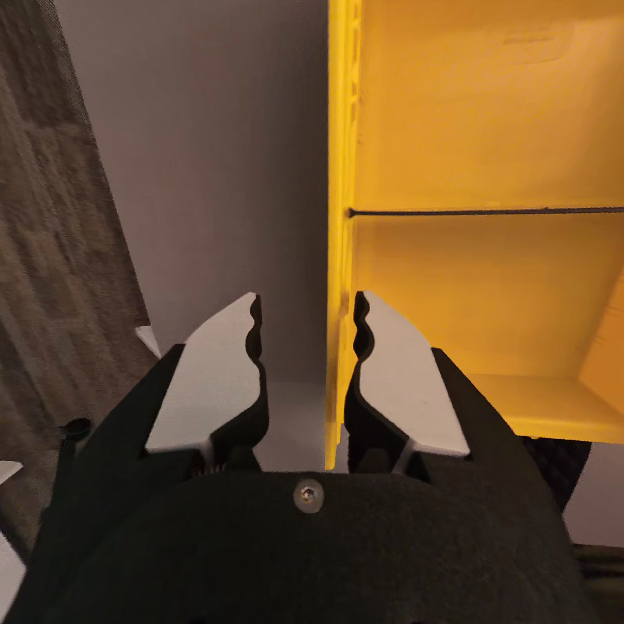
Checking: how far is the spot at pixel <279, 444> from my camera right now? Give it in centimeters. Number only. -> 28.1
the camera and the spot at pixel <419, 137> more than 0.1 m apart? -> yes
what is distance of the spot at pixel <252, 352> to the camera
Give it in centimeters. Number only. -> 9.8
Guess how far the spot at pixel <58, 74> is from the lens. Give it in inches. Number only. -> 32.9
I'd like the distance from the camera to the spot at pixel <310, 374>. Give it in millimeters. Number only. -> 245
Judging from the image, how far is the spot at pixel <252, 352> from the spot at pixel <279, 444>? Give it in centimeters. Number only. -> 22.3
